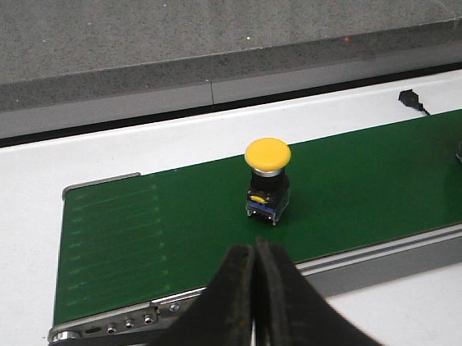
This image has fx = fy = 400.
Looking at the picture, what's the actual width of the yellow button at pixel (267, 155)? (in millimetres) 35
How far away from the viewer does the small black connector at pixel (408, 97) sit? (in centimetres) 60
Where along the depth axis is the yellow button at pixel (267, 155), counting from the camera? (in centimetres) 31
